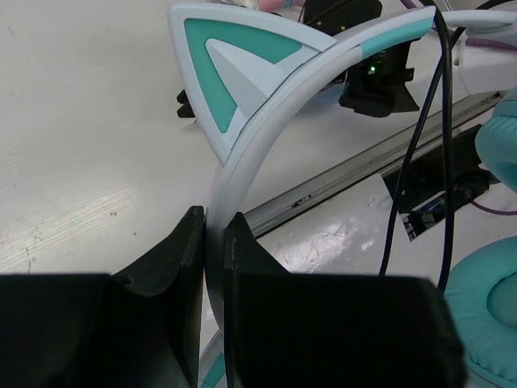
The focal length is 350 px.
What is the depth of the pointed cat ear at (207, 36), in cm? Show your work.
Real size ≈ 3.9 cm
Edge pixels: (173, 5), (271, 95)
Size in pixels = √((271 − 173)² + (95 − 5)²) = 133 px
Distance = focal length × real size ÷ size in pixels = 350 × 3.9 ÷ 133 = 10.3 cm
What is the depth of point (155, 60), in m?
0.533
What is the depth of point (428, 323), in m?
0.032
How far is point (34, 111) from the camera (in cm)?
48.0
